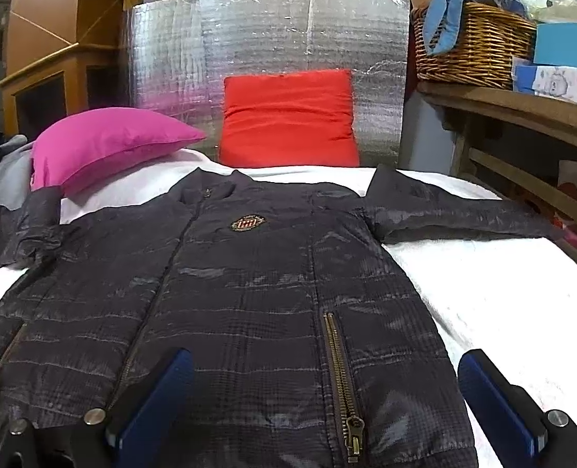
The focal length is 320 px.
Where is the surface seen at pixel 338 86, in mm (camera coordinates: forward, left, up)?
(912, -147, 464)

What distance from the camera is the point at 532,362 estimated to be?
0.21 meters

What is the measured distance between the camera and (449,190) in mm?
624

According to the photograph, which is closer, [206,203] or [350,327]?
[350,327]

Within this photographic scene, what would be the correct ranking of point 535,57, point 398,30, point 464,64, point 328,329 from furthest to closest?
point 398,30 > point 464,64 > point 535,57 > point 328,329

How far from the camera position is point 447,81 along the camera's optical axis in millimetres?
668

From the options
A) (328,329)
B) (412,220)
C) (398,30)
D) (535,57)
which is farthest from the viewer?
(398,30)

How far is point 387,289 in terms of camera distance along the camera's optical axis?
0.28 metres

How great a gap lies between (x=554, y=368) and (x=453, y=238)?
0.848ft

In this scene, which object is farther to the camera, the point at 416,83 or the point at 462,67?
the point at 416,83

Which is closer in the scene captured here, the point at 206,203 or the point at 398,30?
the point at 206,203

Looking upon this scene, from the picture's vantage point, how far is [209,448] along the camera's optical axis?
142 millimetres

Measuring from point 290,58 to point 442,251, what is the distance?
2.725ft

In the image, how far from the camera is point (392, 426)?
14.7 cm

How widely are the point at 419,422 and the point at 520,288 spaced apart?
0.903 feet

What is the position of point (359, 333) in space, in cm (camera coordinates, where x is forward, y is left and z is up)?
(22.7, -5.3, -7.5)

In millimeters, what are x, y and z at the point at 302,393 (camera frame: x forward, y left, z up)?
(178, -7, -98)

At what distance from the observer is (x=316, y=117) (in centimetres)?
87.8

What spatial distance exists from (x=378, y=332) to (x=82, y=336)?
261mm

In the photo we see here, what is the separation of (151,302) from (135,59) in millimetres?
1017

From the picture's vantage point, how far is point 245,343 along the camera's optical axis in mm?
224

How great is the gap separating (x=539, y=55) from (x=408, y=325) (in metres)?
0.68

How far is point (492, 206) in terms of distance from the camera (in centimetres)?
44.5
